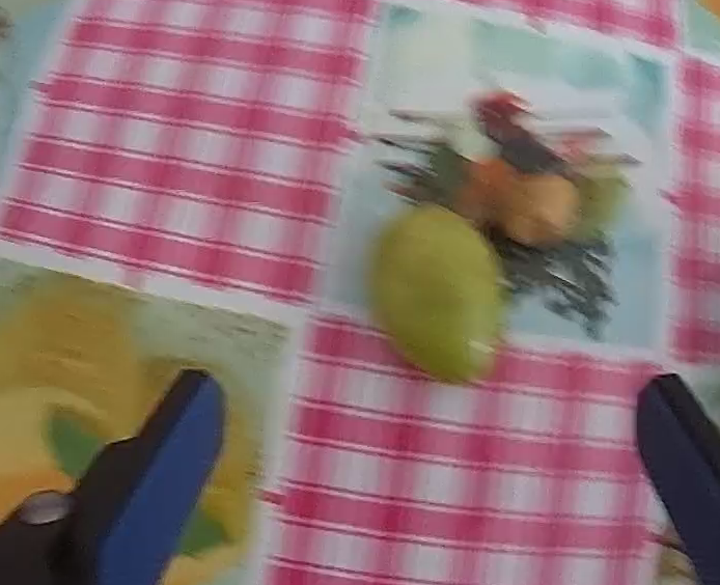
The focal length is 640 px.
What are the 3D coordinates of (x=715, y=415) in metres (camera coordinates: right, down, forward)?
(0.124, 0.048, 0.199)

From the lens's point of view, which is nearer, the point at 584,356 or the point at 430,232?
the point at 430,232

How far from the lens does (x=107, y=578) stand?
69 mm

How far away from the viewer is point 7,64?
0.222 metres

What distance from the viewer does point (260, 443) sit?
0.198 metres

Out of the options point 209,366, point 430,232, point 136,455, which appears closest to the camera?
point 136,455

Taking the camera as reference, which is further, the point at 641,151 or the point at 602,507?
the point at 641,151

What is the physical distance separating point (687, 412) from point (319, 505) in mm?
133

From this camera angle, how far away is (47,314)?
0.668 ft

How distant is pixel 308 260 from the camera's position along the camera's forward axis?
0.210 meters

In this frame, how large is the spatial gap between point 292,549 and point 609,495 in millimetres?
104

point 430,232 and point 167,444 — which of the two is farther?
point 430,232

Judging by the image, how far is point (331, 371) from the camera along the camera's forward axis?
203mm

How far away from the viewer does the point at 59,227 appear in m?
0.210

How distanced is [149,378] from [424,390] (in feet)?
0.293

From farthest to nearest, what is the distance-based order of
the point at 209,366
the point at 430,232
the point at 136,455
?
the point at 209,366 → the point at 430,232 → the point at 136,455

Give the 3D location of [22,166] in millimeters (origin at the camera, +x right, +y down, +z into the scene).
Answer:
(-129, -43, 215)

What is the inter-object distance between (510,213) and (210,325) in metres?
0.103

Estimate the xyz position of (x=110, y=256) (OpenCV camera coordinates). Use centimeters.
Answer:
(-8.6, -1.0, 20.8)

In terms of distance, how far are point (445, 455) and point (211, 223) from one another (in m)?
0.108

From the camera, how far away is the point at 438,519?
193 millimetres

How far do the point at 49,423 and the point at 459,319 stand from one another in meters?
0.140

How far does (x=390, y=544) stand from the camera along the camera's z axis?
0.628 ft
